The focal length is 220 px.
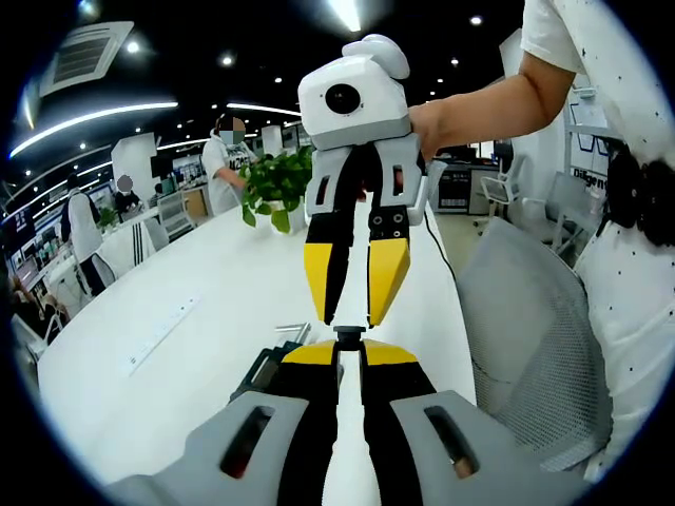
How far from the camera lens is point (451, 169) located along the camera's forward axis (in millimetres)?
2505

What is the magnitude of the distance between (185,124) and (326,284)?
6489 millimetres

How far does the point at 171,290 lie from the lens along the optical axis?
0.502 meters

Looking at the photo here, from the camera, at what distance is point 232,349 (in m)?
0.329

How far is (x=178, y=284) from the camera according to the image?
53.5cm

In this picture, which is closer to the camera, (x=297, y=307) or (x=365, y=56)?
(x=365, y=56)

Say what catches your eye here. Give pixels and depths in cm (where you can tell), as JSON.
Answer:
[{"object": "stopper", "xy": [348, 337], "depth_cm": 12.3}, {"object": "grey mesh chair", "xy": [527, 317]}]

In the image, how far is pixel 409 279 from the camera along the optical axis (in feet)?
1.566

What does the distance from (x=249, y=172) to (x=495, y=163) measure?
117.09 inches

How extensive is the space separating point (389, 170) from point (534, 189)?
95.57 inches

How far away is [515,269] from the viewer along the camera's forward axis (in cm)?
26.6

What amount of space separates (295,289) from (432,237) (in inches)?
17.11

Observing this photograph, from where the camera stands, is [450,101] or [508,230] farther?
[508,230]

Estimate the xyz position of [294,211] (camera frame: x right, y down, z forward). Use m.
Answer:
(-0.177, -0.119, 0.755)

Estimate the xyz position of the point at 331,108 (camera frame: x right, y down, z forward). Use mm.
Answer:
(-10, -94, 131)

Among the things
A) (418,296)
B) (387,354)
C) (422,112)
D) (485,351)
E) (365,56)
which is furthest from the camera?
(418,296)

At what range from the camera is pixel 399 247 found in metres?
0.126

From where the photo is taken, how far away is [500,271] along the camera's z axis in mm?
295
